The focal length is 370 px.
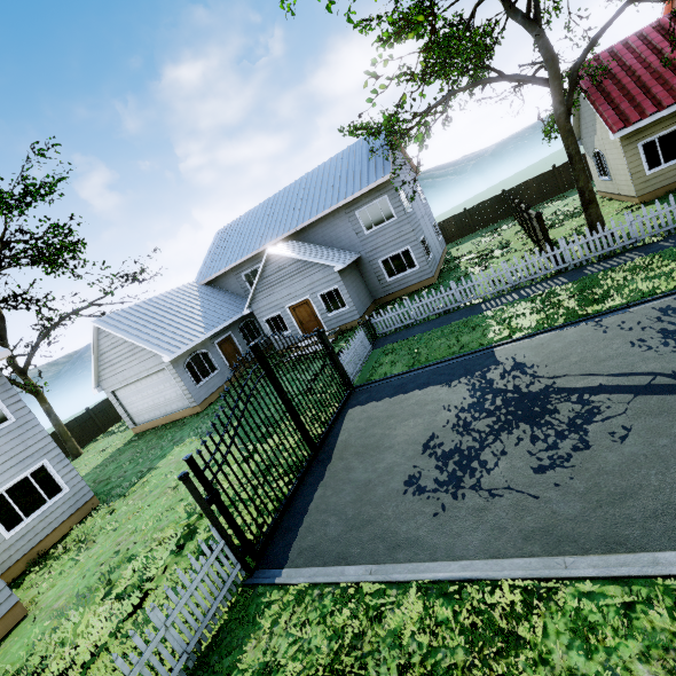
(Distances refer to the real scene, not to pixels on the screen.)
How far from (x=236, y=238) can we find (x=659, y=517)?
25.9 m

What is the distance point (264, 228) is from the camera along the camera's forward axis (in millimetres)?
23907

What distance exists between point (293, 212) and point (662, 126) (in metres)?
18.0

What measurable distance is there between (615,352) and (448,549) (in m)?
5.67

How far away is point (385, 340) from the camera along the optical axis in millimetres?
15845

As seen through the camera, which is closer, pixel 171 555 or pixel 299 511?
pixel 299 511

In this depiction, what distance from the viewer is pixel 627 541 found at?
15.0ft

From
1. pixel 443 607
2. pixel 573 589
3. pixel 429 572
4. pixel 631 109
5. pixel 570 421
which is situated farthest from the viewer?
pixel 631 109

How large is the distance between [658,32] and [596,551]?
21.7m

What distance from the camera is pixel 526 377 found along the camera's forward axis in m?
8.64

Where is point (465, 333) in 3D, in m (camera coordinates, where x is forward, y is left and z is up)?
(12.39, -4.33, 0.17)

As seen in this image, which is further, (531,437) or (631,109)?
(631,109)

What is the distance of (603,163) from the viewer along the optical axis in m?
18.2

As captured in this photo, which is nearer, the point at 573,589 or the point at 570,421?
the point at 573,589

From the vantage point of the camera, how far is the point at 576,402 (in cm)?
708

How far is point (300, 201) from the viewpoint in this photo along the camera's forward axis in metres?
23.0

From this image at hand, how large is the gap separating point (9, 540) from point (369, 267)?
1866cm

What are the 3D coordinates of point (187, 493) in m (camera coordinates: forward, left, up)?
(11.28, 4.55, -4.65)

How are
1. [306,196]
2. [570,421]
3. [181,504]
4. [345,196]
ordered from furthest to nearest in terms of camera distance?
[306,196], [345,196], [181,504], [570,421]

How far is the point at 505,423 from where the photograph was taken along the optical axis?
24.7ft

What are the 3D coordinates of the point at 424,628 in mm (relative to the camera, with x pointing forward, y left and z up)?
(4758, -1094, -3662)

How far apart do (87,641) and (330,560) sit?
4.98 meters

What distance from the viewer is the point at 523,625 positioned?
14.1 ft
